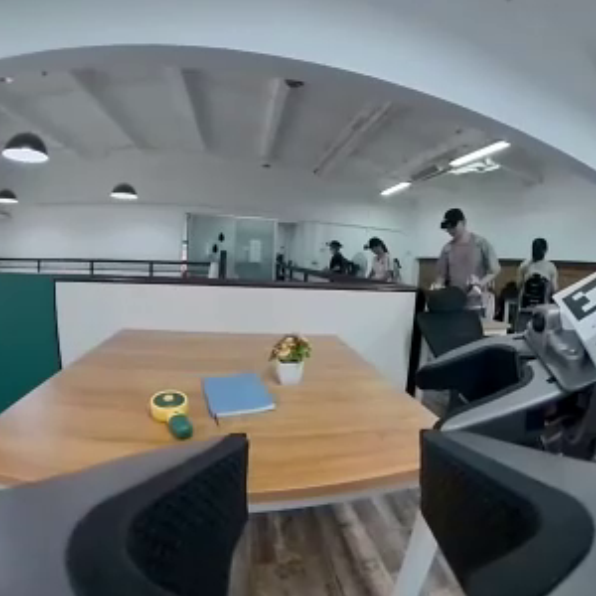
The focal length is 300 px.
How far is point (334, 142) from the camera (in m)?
5.462
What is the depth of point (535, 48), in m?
1.801
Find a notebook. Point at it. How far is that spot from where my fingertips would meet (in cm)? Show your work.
Where the fingertips would meet: at (354, 421), depth ~ 11.0 cm
Notebook: at (241, 394), depth ~ 72.3 cm
Forward = object depth - fingertip depth = 72.3 - 11.0 = 61.3 cm
Right of the fingertips ~ -24.4 cm
Down from the fingertips ~ 22.9 cm
Total distance = sqrt(forward**2 + right**2 + down**2) = sqrt(61.3**2 + (-24.4)**2 + 22.9**2) = 69.8 cm
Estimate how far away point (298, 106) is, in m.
4.321
